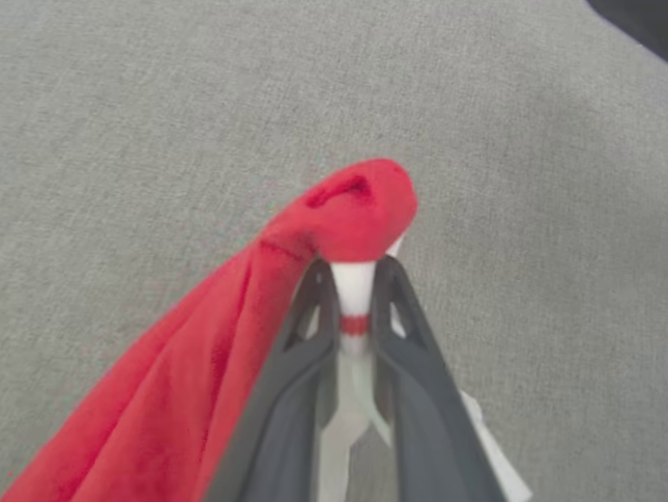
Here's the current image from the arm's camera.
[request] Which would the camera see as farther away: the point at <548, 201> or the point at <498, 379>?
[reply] point at <548, 201>
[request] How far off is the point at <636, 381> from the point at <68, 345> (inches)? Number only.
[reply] 10.3
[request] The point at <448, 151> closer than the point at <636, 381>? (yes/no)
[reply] No.
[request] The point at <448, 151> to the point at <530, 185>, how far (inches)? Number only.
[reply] 1.9
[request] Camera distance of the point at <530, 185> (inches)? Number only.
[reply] 10.7
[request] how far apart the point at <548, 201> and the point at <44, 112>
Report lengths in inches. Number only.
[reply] 11.1
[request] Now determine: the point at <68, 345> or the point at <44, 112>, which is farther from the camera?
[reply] point at <44, 112>
